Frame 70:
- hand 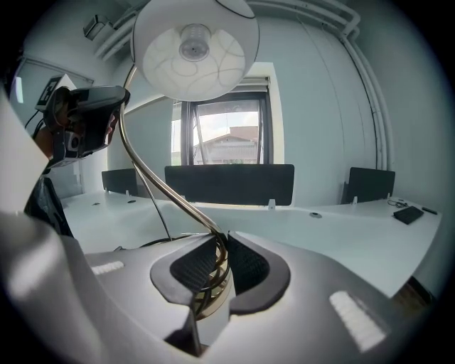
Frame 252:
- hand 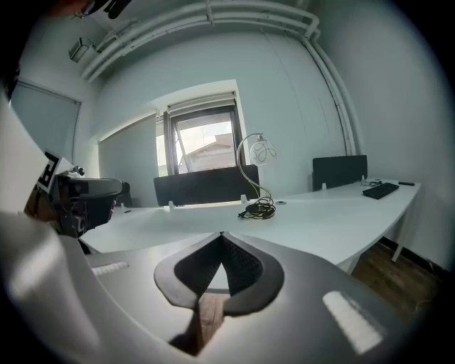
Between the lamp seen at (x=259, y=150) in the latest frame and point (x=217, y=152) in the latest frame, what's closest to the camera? the lamp seen at (x=259, y=150) in the latest frame
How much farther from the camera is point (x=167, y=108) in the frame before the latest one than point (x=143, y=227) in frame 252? 351 millimetres
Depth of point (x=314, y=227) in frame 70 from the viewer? roughly 357 millimetres
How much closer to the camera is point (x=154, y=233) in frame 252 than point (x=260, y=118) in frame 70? 494 millimetres
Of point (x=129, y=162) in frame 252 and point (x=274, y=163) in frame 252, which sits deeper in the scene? point (x=129, y=162) in frame 252
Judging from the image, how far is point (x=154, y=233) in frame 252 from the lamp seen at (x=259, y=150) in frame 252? roughly 601 millimetres
